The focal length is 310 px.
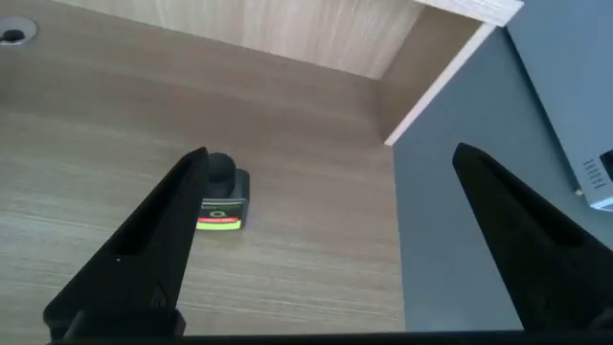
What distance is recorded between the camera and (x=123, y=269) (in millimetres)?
70

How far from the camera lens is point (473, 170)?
10.7 centimetres

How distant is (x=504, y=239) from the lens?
91 mm

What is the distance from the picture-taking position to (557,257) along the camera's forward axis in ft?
0.237

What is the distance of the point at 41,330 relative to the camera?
0.306 metres

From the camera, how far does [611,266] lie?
69 mm

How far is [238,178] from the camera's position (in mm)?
323
